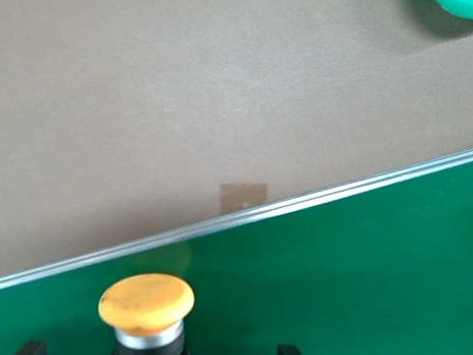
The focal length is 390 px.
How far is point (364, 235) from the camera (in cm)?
17.3
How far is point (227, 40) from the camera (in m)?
0.232
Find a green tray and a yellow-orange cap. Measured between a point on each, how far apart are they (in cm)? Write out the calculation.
Green tray: pixel (381, 273), depth: about 17.5 cm
Yellow-orange cap: pixel (142, 305), depth: about 15.4 cm
Gap across the image: about 10.5 cm
Depth gap = 17.5 - 15.4 = 2.1 cm
Straight-line distance = sqrt(gap across the image^2 + depth gap^2) = sqrt(10.5^2 + 2.1^2) = 10.7 cm
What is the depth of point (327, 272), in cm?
17.6
